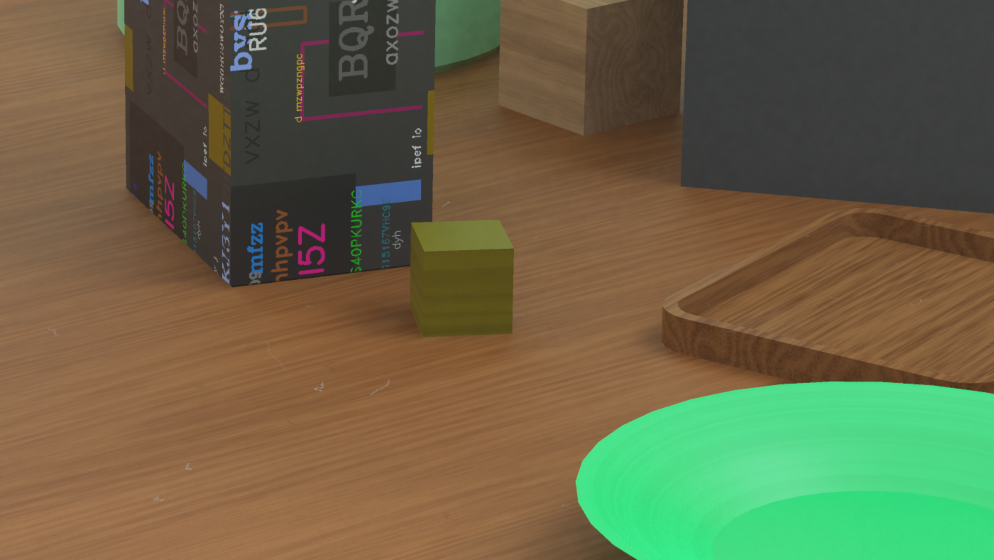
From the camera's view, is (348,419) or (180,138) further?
(180,138)

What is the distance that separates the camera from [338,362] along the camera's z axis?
1148 mm

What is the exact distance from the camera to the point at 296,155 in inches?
47.23

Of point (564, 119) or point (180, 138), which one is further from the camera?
point (564, 119)

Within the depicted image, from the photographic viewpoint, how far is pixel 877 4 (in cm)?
127.2

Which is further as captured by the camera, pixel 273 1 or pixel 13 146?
pixel 13 146

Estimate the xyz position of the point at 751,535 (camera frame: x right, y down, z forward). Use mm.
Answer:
(64, 64, 1026)

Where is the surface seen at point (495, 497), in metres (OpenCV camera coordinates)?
(0.000, 0.056, 1.057)

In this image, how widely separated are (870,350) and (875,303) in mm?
40

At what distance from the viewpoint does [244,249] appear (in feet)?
3.945

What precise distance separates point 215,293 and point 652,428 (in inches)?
7.75

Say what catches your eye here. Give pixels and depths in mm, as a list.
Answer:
- block [461,278]: 1165 mm

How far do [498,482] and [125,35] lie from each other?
26.9cm

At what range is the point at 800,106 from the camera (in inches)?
50.73

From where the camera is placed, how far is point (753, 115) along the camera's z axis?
1293 millimetres

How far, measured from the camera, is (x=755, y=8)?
1.282 m

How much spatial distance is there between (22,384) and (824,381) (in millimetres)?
222

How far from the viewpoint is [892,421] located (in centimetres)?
107.1
